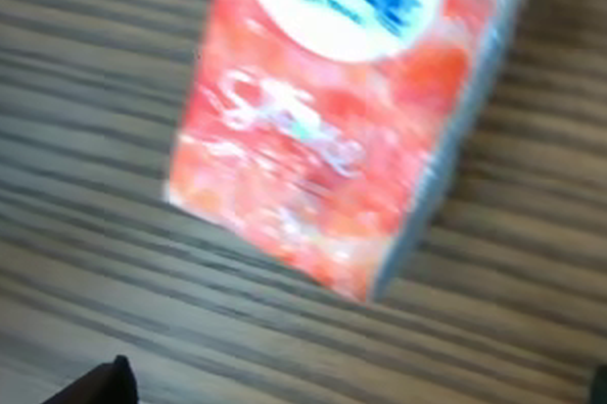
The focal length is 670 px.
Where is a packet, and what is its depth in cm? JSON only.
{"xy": [362, 13], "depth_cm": 11.9}
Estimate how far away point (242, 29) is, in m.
0.128
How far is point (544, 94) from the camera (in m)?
0.140
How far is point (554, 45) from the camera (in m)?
0.135
